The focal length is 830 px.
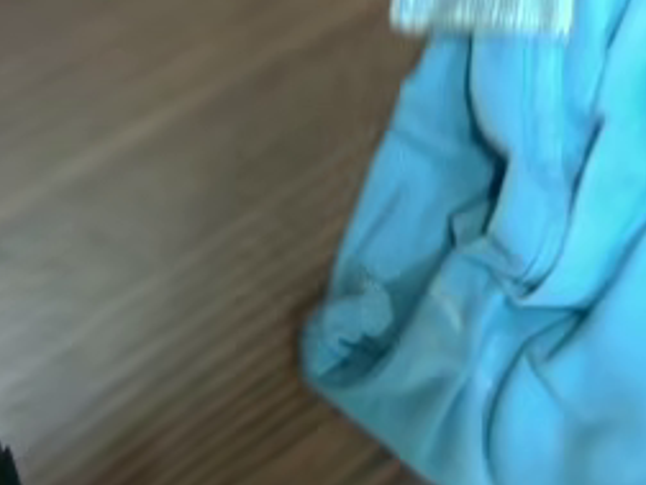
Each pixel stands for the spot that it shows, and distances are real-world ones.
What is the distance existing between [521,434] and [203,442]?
0.070 meters

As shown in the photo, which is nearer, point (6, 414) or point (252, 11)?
point (6, 414)

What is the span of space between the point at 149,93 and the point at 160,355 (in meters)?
0.060

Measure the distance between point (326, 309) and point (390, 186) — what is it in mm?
33

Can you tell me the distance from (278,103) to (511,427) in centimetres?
9.2

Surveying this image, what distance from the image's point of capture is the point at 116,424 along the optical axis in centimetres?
18.4

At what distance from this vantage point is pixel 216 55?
0.198m

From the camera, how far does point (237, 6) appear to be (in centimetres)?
20.1

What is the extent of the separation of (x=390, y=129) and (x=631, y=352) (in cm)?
7.6

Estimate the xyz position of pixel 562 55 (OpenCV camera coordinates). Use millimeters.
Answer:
(56, -44, 189)

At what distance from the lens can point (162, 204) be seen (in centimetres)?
19.2

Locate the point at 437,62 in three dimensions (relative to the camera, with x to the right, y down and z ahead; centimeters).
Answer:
(2.9, -4.5, 20.5)

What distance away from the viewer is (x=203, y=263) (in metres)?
0.191

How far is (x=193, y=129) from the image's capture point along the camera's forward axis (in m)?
0.195

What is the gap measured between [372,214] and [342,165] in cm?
1.4

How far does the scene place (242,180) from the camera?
0.640 ft

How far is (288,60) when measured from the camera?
0.201 m

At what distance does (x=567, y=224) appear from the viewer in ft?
0.611

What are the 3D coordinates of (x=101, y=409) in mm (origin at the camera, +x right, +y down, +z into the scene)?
(-46, 35, 184)
